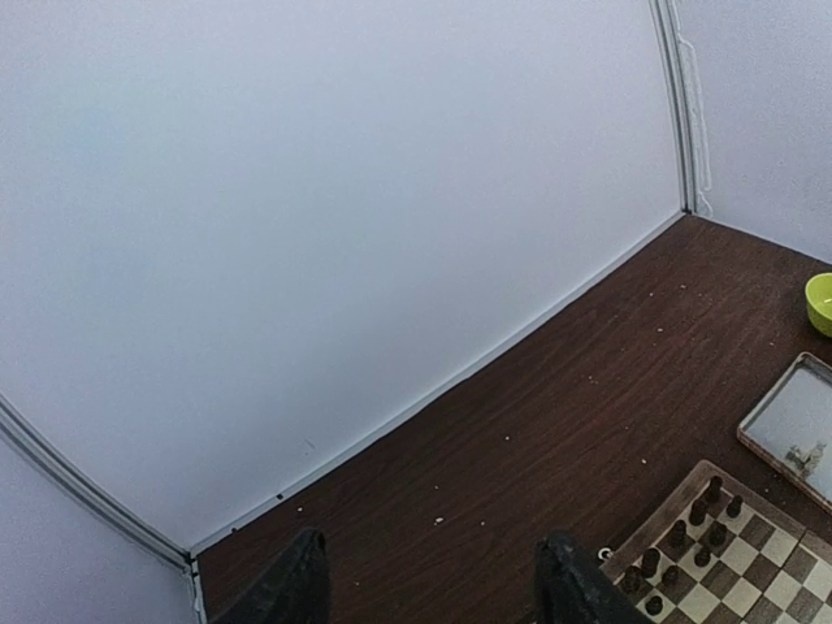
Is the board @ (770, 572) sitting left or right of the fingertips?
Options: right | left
right
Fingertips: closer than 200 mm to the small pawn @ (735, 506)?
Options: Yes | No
No
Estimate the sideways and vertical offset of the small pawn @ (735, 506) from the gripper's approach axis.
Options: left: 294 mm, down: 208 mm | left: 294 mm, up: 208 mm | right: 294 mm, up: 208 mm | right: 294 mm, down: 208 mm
right: 294 mm, down: 208 mm
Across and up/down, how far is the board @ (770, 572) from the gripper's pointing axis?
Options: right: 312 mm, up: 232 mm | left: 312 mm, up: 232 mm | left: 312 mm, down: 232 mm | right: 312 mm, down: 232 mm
right: 312 mm, down: 232 mm
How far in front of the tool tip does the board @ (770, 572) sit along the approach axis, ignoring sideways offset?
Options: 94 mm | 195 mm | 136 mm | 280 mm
94 mm
